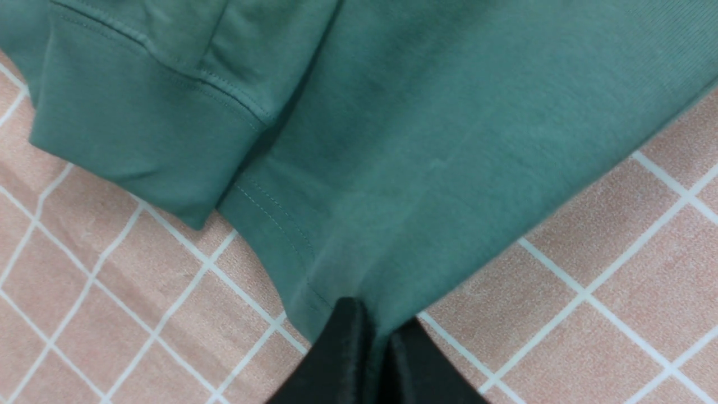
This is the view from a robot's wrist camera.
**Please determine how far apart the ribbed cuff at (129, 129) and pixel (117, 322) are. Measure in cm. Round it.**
Approximately 10 cm.

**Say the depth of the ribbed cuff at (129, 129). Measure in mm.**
I'd say 195 mm.

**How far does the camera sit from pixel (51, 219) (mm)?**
Roughly 240 mm.

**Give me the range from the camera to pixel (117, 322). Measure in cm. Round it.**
It's 24 cm away.

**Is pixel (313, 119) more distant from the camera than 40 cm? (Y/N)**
N

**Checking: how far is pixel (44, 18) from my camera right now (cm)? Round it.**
Depth: 21 cm.

